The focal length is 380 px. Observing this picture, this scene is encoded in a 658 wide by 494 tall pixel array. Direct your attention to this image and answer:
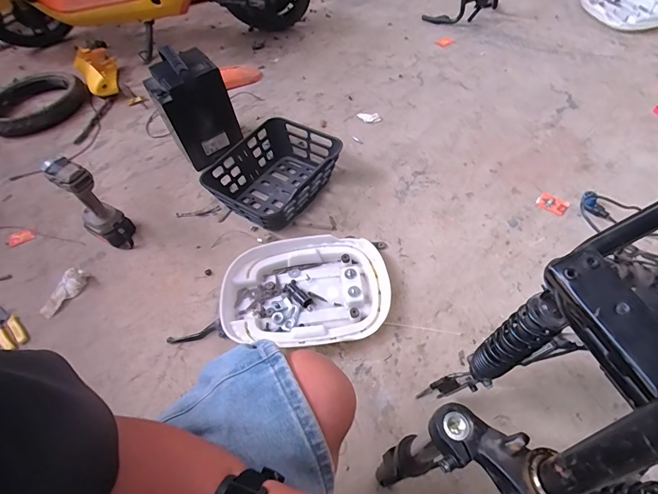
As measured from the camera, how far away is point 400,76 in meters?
1.468

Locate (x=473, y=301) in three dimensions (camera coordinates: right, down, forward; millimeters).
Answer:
(315, 118, 826)

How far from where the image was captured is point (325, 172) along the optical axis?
3.349 ft

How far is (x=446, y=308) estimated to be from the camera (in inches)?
32.56

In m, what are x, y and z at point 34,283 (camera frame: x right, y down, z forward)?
(-0.723, 0.090, 0.933)

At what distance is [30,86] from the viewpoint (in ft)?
4.262

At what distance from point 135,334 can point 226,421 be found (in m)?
0.586

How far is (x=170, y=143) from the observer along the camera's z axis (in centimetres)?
120.7

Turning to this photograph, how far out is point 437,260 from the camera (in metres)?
0.909

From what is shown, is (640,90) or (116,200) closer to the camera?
(116,200)

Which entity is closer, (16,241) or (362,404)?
(362,404)

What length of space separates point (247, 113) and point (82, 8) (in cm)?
60.6

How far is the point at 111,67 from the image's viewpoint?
145.0 cm

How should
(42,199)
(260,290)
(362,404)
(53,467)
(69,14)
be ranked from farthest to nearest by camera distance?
(69,14)
(42,199)
(260,290)
(362,404)
(53,467)

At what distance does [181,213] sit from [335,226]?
16.77 inches

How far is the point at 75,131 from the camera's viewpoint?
4.033 ft

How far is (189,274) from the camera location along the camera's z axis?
36.73 inches

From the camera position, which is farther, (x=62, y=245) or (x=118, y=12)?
(x=118, y=12)

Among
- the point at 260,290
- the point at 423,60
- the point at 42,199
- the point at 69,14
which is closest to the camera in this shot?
the point at 260,290

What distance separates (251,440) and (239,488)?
0.220ft

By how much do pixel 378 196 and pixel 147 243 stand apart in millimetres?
631

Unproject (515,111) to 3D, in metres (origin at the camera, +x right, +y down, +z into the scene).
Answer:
(0.620, -0.449, 1.262)

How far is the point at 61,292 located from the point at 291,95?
37.84 inches
